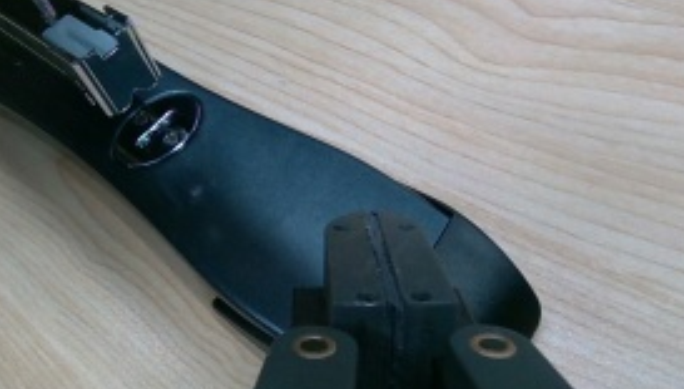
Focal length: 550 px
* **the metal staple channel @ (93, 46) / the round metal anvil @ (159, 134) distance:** 2.8 centimeters.
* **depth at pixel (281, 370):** 6.3 centimeters.
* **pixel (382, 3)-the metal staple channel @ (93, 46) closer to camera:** The metal staple channel @ (93, 46).
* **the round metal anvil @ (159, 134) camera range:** 14.9 centimeters.
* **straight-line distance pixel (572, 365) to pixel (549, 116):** 6.9 centimeters.
